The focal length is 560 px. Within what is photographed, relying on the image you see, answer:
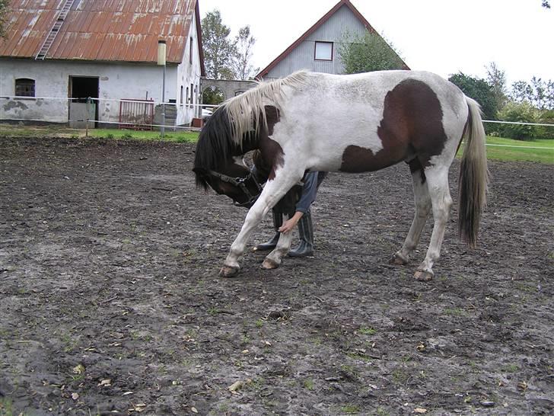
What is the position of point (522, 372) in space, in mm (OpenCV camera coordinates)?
(1366, 913, 3121)

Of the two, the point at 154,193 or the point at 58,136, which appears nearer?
the point at 154,193

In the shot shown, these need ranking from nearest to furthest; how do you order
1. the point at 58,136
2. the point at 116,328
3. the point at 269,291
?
the point at 116,328 → the point at 269,291 → the point at 58,136

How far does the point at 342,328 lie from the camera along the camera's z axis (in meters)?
3.67

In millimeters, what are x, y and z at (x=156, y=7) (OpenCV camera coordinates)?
(-5636, -9369, 26203)

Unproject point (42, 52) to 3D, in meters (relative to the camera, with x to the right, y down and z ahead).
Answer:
(-9.80, -6.47, 23.42)

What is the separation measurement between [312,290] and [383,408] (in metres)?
1.79

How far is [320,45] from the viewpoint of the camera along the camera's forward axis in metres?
34.1

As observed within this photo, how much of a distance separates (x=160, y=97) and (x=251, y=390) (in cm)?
2273

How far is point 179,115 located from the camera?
80.6 feet

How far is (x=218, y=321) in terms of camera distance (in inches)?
145

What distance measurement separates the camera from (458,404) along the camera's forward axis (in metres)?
2.74

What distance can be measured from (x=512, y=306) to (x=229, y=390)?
97.6 inches

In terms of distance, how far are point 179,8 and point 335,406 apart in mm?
25883

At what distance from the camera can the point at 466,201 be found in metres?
5.04

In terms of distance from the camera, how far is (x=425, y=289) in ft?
15.0

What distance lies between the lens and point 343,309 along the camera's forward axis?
402cm

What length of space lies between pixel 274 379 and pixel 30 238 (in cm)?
356

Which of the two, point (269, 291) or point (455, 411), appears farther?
point (269, 291)

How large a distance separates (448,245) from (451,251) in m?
0.26

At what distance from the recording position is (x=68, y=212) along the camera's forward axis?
681 cm

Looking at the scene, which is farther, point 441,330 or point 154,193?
point 154,193

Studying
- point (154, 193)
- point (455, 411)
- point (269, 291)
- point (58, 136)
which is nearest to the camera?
point (455, 411)
